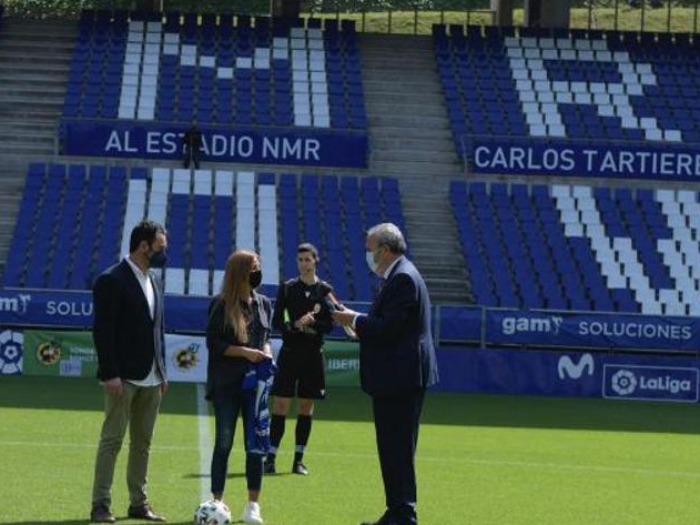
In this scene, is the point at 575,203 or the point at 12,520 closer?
the point at 12,520

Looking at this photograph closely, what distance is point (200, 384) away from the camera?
92.3ft

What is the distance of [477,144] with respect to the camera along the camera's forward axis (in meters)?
39.5

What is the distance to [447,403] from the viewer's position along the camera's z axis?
1067 inches

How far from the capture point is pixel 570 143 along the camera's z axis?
3945cm

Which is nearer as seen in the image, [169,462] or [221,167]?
[169,462]

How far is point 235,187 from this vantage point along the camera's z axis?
38.1m

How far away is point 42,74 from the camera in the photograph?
4222 centimetres

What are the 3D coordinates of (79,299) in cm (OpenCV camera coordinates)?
(-458, 62, 2968)

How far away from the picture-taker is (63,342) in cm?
2918

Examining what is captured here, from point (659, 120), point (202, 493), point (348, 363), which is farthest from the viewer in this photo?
point (659, 120)

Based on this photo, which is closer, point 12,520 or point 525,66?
point 12,520

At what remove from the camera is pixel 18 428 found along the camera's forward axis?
64.8 ft

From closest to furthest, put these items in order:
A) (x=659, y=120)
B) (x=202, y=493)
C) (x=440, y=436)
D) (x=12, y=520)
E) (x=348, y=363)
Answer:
(x=12, y=520)
(x=202, y=493)
(x=440, y=436)
(x=348, y=363)
(x=659, y=120)

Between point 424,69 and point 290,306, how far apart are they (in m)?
28.2

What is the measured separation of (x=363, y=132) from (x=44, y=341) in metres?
12.1

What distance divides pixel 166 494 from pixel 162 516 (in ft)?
4.90

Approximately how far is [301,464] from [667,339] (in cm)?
1499

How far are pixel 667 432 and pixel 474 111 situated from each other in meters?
18.4

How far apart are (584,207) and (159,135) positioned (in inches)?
367

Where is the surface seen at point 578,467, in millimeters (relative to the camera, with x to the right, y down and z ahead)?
(2299, 2070, 17974)

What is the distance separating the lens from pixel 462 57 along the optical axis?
44193 mm

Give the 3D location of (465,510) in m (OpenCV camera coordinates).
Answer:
(0.89, 1.91, 13.71)
